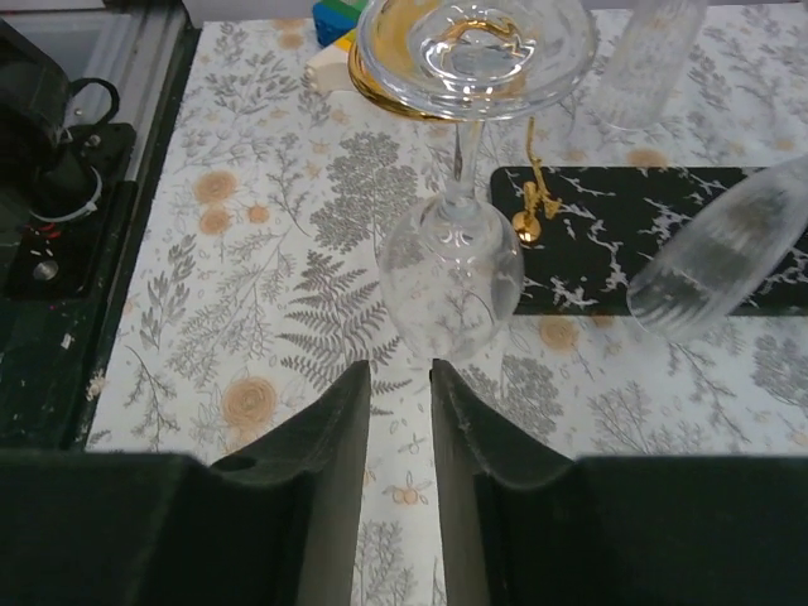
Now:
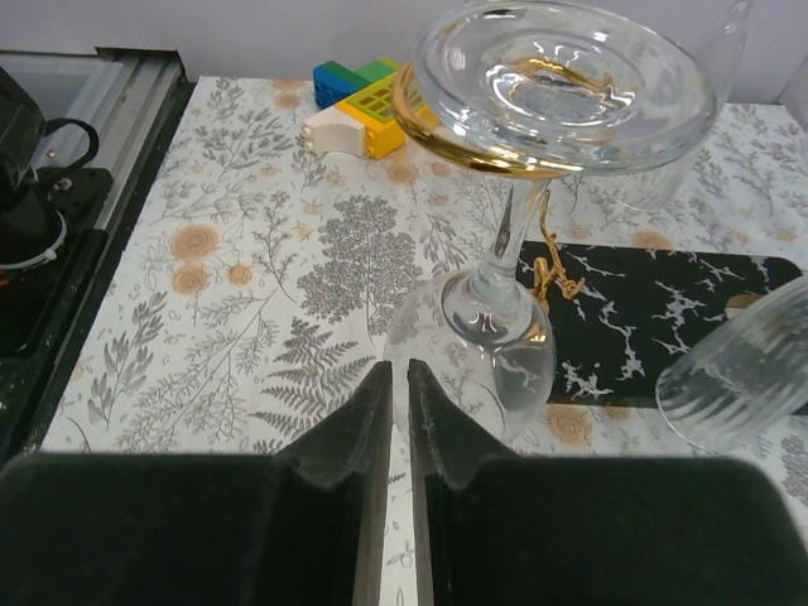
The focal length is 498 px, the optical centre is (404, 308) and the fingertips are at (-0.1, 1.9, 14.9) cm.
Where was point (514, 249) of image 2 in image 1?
[468, 173]
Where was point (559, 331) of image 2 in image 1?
[549, 249]
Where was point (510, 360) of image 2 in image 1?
[484, 270]
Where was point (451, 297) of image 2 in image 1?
[427, 221]
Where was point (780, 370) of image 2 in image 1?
[741, 264]
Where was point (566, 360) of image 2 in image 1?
[554, 275]
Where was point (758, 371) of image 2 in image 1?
[719, 266]
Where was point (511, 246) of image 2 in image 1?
[465, 171]
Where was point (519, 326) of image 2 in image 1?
[485, 238]
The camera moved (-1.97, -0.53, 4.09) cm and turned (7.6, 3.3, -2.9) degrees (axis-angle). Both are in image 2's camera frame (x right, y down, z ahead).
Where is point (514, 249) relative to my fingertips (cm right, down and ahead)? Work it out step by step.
Match in image 1: (468, 173)
Lens distortion: small
With the camera's turn undone = (468, 173) rotated by (-7.6, -3.3, 2.9) degrees = (443, 245)
Disparity in x = 443 − 514 = -71 px
Pixels from centre = 443 − 404 = 39 px
Depth = (focal length × move right − pixels from centre × move ahead) / disparity = (498 × (-1.97) − 39 × 4.09) / (-71) = (-981.06 − 159.51) / (-71) = -1140.57 / (-71) = 16.1 cm
Right of the camera = (x − centre x) × depth / focal length = (514 − 404) × 16.1 / 498 = 3.6 cm
Down from the camera = (y − centre y) × depth / focal length = (249 − 308) × 16.1 / 498 = -1.9 cm
From the fingertips = (right, down, depth) − fingertips = (3.6, -1.9, 16.1) − (-0.1, 1.9, 14.9) = (3.7, -3.8, 1.2) cm
Between the fingers? no
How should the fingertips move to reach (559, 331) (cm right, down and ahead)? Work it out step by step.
Match in image 1: (549, 249)
Lens distortion: small
With the camera's turn undone = (549, 249) rotated by (-7.6, -3.3, 2.9) degrees = (519, 322)
Disparity in x = 519 − 559 = -40 px
Pixels from centre = 519 − 404 = 115 px
Depth = (focal length × move right − pixels from centre × move ahead) / disparity = (498 × (-1.97) − 115 × 4.09) / (-40) = (-981.06 − 470.35) / (-40) = -1451.41 / (-40) = 36.3 cm
Right of the camera = (x − centre x) × depth / focal length = (559 − 404) × 36.3 / 498 = 11.3 cm
Down from the camera = (y − centre y) × depth / focal length = (331 − 308) × 36.3 / 498 = 1.7 cm
From the fingertips = (right, down, depth) − fingertips = (11.3, 1.7, 36.3) − (-0.1, 1.9, 14.9) = (11.4, -0.2, 21.4) cm
Between the fingers? no
